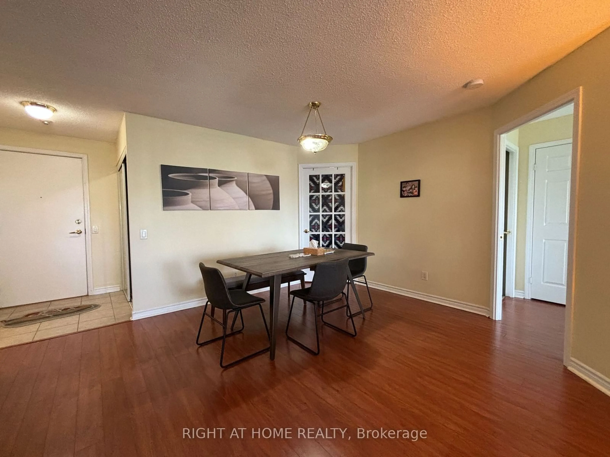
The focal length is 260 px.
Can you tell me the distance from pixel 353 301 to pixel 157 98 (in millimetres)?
3356

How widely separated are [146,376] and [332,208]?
3.45m

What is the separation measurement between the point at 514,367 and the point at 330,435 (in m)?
1.62

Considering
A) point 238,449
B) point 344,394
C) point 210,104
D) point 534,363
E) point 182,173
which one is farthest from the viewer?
point 182,173

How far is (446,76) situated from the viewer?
7.37ft

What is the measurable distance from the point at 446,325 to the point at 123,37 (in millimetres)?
3755

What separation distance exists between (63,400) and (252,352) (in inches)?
50.6

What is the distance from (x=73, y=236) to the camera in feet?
12.6

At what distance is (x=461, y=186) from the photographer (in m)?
3.23

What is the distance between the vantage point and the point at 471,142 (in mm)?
3123

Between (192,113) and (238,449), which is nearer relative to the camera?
(238,449)

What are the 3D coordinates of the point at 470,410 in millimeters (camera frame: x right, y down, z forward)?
(1023, 1126, 1581)

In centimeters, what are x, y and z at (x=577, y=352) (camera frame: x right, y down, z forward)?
(206, 94, 194)

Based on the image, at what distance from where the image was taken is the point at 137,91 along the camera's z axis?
2.45m

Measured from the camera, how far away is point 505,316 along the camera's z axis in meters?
3.04

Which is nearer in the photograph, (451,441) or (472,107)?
(451,441)

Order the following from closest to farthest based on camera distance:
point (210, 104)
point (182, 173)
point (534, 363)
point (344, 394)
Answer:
point (344, 394), point (534, 363), point (210, 104), point (182, 173)

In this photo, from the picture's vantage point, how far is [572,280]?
1.98m

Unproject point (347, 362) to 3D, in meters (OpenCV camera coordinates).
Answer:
(0.36, 1.11, 2.12)

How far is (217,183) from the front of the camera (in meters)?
3.65

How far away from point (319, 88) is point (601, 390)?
3131mm

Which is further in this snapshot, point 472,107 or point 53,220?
point 53,220

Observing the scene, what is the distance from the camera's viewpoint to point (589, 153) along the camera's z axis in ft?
6.09
